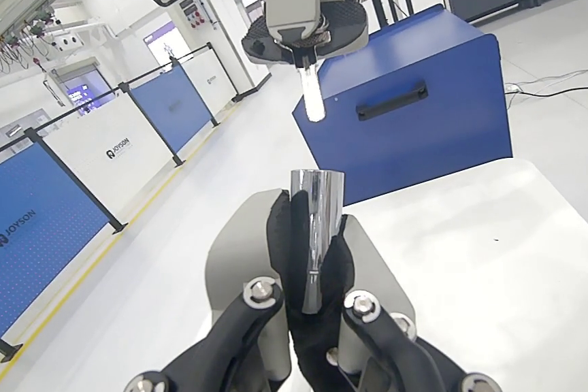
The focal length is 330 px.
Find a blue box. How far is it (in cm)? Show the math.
Position in the image: (415, 105)
Edges: (301, 132), (501, 73)
Span in the image = √((501 - 301)² + (132 - 73)²) = 209 px
Actual span ≈ 40.4 cm
Distance from the camera = focal length · actual span / span in the image = 330 · 40.4 / 209 = 63.8 cm
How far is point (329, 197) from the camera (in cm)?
11.5
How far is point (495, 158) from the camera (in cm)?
68.3
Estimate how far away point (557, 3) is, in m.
3.204
